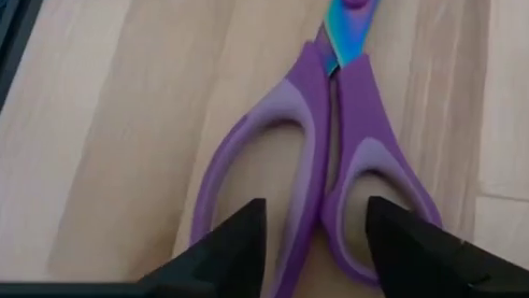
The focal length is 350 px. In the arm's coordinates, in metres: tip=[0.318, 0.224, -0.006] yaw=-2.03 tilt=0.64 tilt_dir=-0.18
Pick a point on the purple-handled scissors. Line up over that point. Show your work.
Purple-handled scissors: pixel (319, 160)
Spot straight below the gripper: (316, 210)
Offset right in the image ≈ 0.002 m
Offset up in the image ≈ 0.014 m
Image right, in the arm's axes = (cos(yaw), sin(yaw)) = (cos(-2.03), sin(-2.03)) = (-0.443, -0.896)
Image up, in the arm's axes = (-sin(yaw), cos(yaw)) = (0.896, -0.443)
Move = offset right × image right + offset up × image up = 0.002 × (-0.443, -0.896) + 0.014 × (0.896, -0.443) = (0.012, -0.008) m
Target = tip + move = (0.318, 0.224) + (0.012, -0.008) = (0.330, 0.216) m
Distance to move = √(0.012² + (-0.008)²) = 0.014 m
Lined up already (within 0.02 m)? 0.014 < 0.02, so yes
